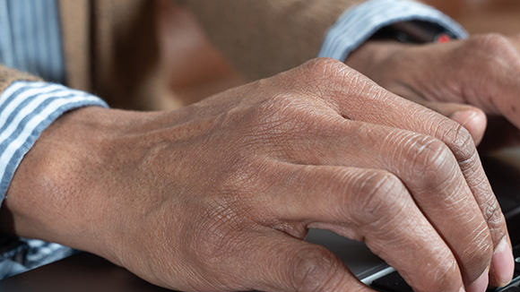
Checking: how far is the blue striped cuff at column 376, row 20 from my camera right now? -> Approximately 64.6 cm.
